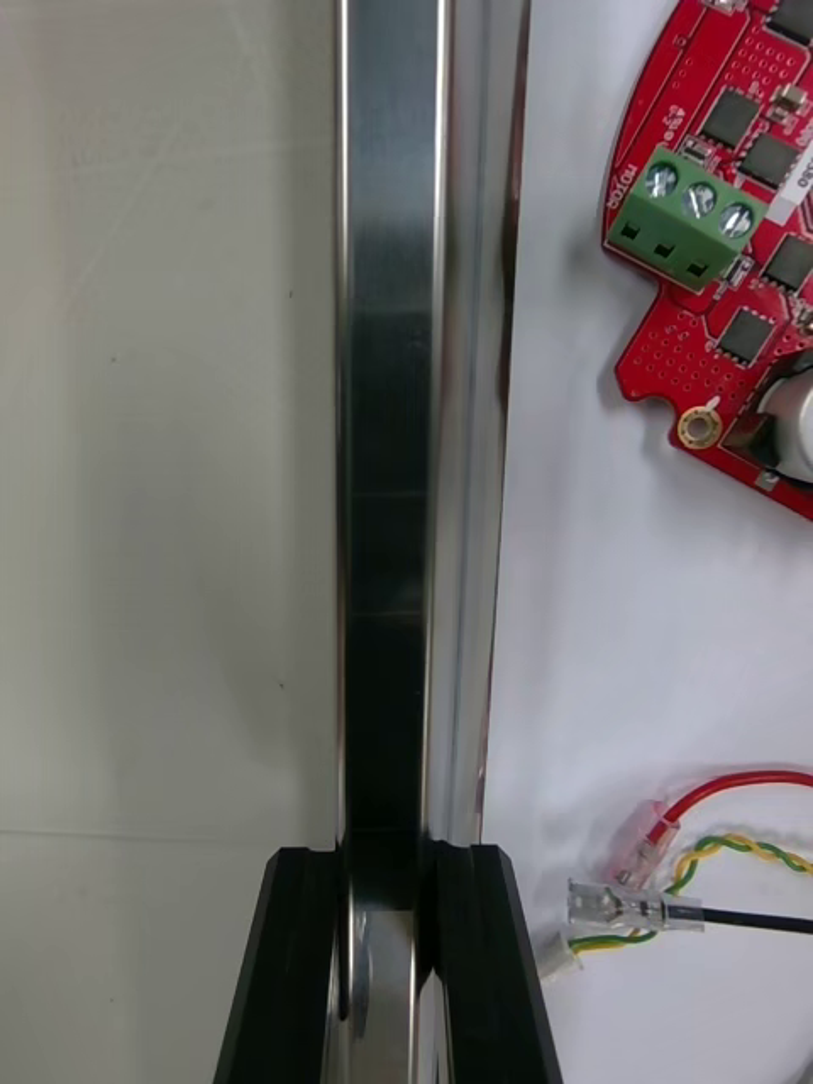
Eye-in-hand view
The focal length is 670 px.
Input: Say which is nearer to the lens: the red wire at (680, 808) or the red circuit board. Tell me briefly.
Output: The red circuit board, I think.
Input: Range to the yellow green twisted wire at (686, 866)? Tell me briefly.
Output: Approximately 12.1 cm.
